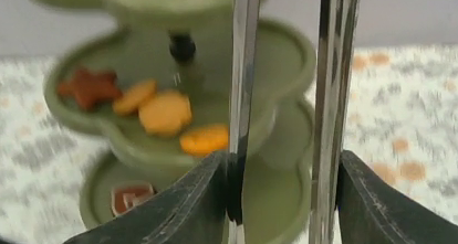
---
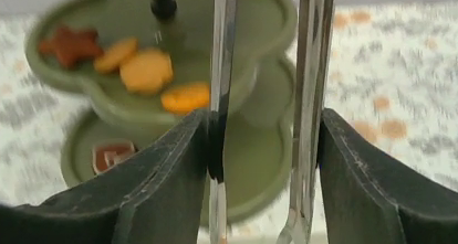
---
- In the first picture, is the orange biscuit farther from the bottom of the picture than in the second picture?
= no
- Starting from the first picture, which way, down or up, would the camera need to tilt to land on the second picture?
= down
